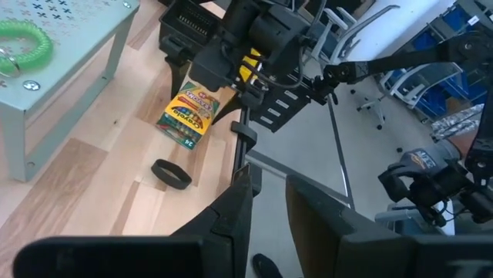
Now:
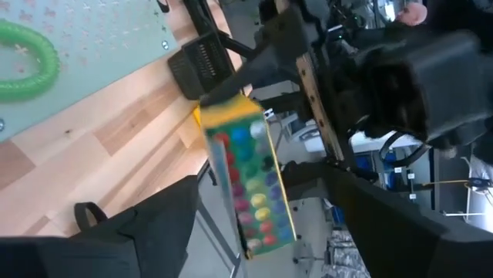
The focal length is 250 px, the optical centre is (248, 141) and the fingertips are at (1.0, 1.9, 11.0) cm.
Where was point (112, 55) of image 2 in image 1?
[87, 25]
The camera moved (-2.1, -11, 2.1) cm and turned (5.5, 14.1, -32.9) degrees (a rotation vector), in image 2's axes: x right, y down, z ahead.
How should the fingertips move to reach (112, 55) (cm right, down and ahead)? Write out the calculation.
Match in image 1: (87, 25)
Lens distortion: small
Corrected for the turn = (87, 25) rotated by (-5.5, -14.1, 32.9) degrees = (101, -57)
Parallax in y = -57 - 55 = -112 px
Pixels from centre = -57 - 141 = -198 px
Depth = (focal length * move down - pixels from centre * move ahead) / parallax = (250 * (-11) - (-198) * 2.1) / (-112) = (-2750 - (-415.8)) / (-112) = -2334.2 / (-112) = 20.8 cm
Right of the camera = (x - centre x) * depth / focal length = (112 - 248) * 20.8 / 250 = -11.3 cm
Down from the camera = (y - centre y) * depth / focal length = (55 - 141) * 20.8 / 250 = -7.2 cm
Offset = (right, down, depth) - fingertips = (-11.3, -7.2, 20.8) - (1.0, 1.9, 11.0) = (-12.3, -9.1, 9.8) cm
If I closed now, would that point be between the fingertips? no
